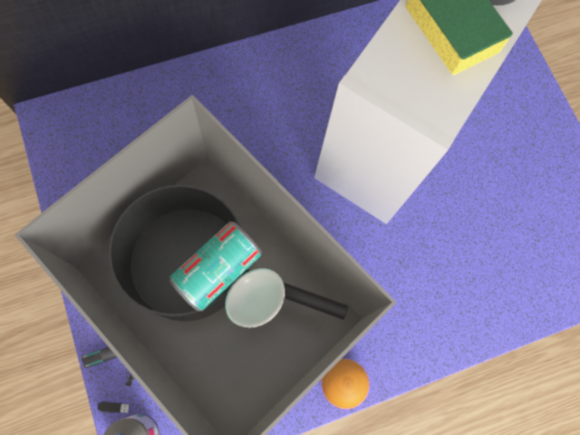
Compute the norm of the vector from the can located at column 215, row 265 to the USB stick located at column 112, row 407. 30.6 cm
Compute the norm of the vector from the bowl located at column 255, row 298 to the spot at pixel column 351, row 301. 18.0 cm
Compute the norm of the vector from the spot at pixel column 142, row 169 to the battery located at column 98, row 357. 30.4 cm
Compute the norm of the vector from the spot at pixel column 82, row 430 to the spot at pixel column 451, row 388. 104.0 cm
Compute the norm of the vector from the spot at pixel column 247, row 153 to the spot at pixel column 104, row 217. 26.6 cm
Work out how far the bowl located at column 255, row 298 is from the camera's viewpoint. 77.8 cm
Which sits closer to the camera, the can located at column 215, row 265 or the battery located at column 98, row 357, in this frame? The can
